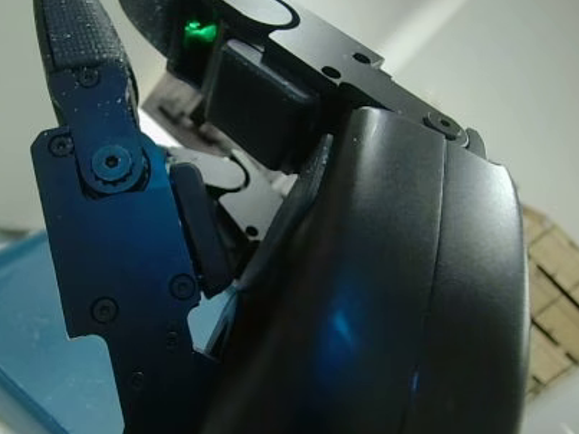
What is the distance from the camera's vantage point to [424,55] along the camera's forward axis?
256.4 centimetres

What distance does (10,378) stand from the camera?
171mm

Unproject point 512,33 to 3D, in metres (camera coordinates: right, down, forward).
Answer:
(1.209, -1.009, 2.562)

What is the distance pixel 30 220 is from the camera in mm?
259

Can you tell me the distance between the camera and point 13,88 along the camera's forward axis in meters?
0.210

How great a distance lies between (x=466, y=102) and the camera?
8.663ft

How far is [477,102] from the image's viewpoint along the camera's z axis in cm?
264.4

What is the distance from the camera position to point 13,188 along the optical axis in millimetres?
241

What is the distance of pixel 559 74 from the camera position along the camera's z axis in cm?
262.1

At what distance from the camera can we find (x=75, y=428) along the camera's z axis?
7.06 inches

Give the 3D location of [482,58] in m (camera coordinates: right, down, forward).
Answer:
(1.060, -0.888, 2.585)

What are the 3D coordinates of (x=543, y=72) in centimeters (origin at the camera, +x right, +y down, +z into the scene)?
(139.4, -80.4, 261.7)

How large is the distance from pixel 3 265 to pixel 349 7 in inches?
119.25
